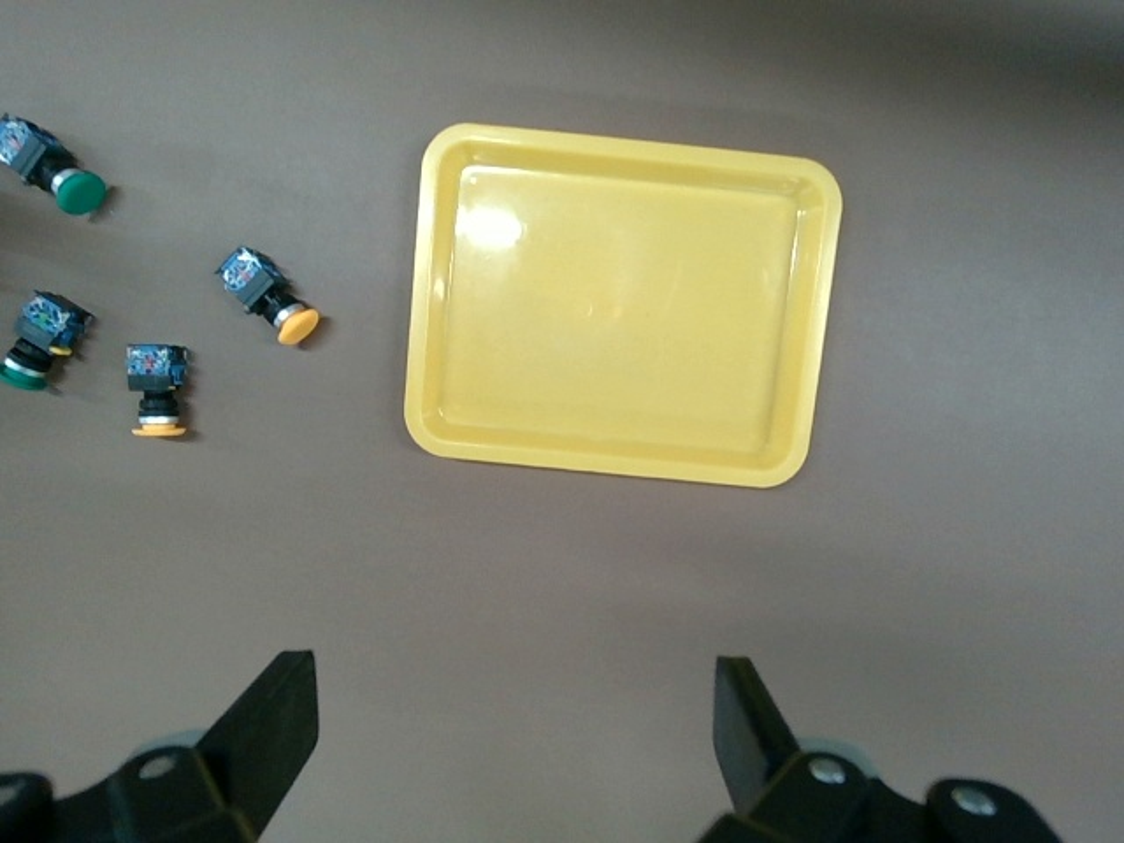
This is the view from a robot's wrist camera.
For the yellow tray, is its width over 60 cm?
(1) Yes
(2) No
(2)
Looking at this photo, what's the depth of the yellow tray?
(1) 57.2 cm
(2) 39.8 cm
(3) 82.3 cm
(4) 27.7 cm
(1)
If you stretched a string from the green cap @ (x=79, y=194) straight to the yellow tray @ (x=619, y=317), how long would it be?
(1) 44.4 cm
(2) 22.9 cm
(1)
